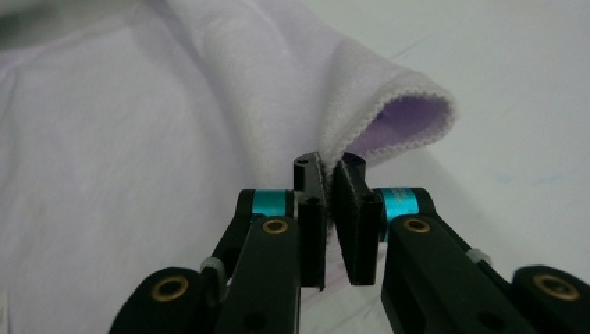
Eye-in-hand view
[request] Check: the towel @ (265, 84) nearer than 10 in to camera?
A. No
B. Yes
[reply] B
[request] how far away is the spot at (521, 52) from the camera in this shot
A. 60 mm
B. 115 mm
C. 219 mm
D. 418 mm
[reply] C
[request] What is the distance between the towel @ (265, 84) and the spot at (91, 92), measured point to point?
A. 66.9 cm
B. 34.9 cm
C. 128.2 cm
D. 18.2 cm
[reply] D
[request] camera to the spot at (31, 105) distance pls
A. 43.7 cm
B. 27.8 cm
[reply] B
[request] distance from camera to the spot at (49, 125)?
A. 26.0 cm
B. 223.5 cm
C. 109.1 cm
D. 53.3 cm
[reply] A
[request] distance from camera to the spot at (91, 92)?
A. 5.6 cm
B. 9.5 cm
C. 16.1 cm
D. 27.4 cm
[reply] D
